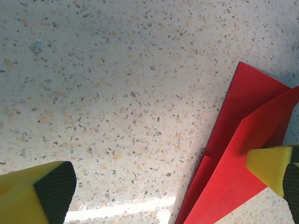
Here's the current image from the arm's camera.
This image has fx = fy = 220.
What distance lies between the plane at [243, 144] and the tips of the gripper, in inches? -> 4.8 in
